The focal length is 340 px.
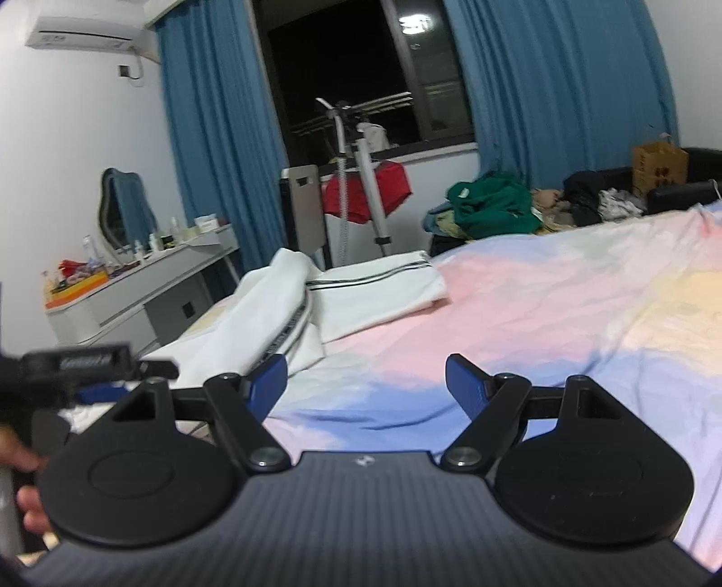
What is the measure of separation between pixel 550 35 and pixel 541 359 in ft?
5.99

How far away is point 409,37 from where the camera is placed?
65.50 inches

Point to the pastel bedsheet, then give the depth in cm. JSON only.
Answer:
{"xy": [519, 316], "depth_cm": 43.1}

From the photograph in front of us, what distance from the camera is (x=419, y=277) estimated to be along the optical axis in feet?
2.05

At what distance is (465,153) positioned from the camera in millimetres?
1705

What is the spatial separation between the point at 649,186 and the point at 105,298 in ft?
8.36

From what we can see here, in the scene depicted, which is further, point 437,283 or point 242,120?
point 242,120

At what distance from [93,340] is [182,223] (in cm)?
138.7

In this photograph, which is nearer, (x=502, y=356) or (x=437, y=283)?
(x=502, y=356)

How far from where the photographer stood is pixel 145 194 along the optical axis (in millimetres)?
1870

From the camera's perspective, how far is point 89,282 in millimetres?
1125

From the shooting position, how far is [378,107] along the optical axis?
6.920ft

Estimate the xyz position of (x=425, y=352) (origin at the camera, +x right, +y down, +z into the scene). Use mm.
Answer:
(76, 92, 432)

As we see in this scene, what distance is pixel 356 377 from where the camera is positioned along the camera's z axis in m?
0.42

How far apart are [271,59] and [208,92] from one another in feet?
1.69

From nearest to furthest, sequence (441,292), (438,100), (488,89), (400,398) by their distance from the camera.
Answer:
1. (400,398)
2. (441,292)
3. (488,89)
4. (438,100)

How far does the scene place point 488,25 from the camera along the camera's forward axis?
4.248 ft

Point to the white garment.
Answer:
(271,307)

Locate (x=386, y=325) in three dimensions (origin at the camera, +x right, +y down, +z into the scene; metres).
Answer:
(0.028, 0.067, 0.518)
